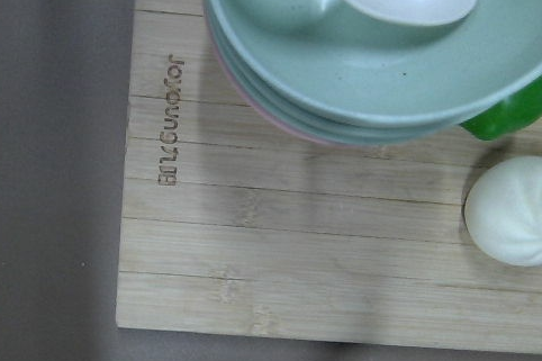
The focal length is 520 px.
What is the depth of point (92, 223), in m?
0.310
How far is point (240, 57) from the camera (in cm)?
19.3
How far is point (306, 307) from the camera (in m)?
0.304
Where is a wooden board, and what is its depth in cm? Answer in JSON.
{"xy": [265, 232], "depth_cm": 29.8}
